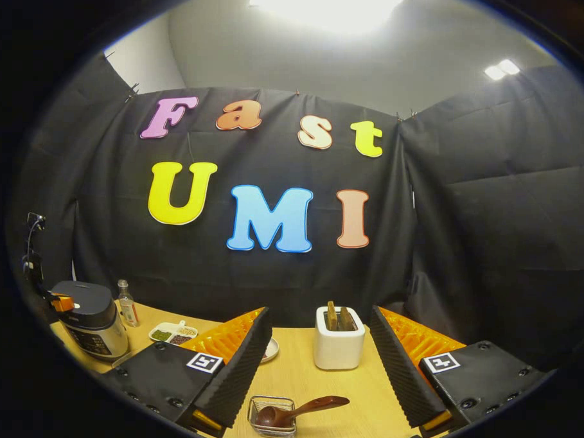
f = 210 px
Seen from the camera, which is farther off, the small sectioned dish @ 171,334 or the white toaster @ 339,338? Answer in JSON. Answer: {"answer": "small sectioned dish"}
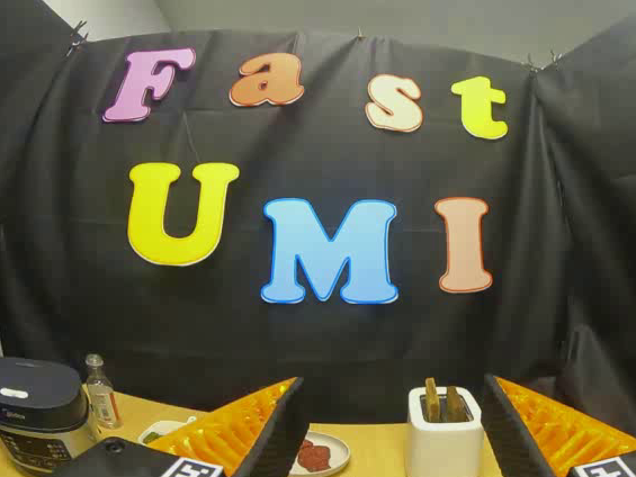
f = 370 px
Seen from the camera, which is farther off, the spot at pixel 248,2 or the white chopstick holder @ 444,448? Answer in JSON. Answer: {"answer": "spot at pixel 248,2"}
